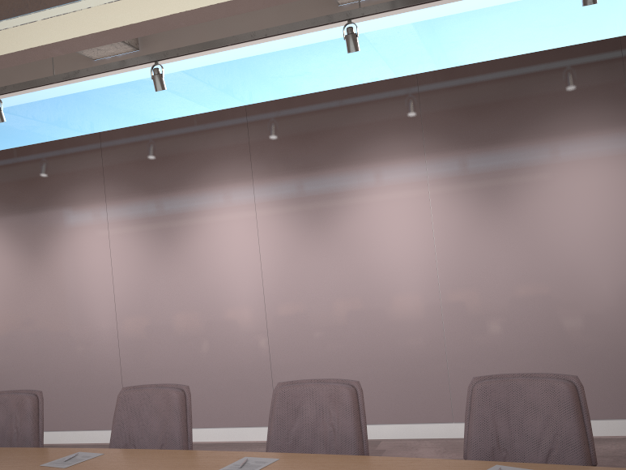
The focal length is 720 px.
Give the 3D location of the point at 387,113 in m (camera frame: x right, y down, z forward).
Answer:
(0.63, -1.03, 6.15)

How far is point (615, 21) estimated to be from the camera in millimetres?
5961

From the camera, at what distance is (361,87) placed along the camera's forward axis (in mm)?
6221

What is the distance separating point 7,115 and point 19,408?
4606 mm

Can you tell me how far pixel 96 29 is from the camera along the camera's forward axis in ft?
8.07

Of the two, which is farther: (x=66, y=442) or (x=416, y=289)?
(x=66, y=442)

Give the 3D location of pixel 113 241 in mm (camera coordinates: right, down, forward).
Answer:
(-1942, 59, 6916)

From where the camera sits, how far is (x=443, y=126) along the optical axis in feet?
19.7

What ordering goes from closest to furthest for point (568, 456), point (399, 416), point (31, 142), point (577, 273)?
1. point (568, 456)
2. point (577, 273)
3. point (399, 416)
4. point (31, 142)

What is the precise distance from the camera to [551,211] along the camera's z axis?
5.76 m

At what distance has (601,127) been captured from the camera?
5666 millimetres

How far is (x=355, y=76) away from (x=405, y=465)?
4.55 m

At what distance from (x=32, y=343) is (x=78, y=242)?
1.16 meters

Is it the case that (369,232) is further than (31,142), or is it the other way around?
(31,142)

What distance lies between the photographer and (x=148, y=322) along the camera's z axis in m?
6.79

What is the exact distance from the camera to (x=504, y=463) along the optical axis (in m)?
2.57

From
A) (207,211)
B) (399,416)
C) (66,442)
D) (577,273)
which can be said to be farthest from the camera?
(66,442)

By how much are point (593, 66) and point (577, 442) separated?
3651 mm

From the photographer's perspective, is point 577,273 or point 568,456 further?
point 577,273

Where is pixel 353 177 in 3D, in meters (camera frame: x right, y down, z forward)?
(0.35, -0.50, 6.23)

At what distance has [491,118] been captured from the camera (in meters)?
5.90

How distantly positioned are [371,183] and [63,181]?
313cm

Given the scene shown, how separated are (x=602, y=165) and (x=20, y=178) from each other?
546 cm
